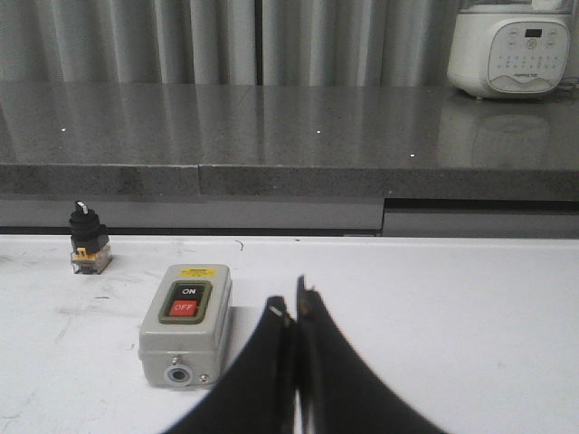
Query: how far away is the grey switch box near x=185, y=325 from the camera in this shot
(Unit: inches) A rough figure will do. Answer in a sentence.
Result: The camera is separated from the grey switch box near x=185, y=325 by 13 in.
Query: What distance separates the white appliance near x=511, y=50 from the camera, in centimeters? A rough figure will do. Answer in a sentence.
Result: The distance between the lens and the white appliance near x=511, y=50 is 82 cm.
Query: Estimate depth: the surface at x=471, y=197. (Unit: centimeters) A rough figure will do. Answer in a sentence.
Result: The surface at x=471, y=197 is at a depth of 52 cm.
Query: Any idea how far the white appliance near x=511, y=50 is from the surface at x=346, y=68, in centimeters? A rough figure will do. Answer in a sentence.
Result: The straight-line distance between the white appliance near x=511, y=50 and the surface at x=346, y=68 is 39 cm.
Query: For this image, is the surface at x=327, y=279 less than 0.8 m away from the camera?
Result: Yep
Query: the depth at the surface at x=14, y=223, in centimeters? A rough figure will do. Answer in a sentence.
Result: The surface at x=14, y=223 has a depth from the camera of 57 cm.
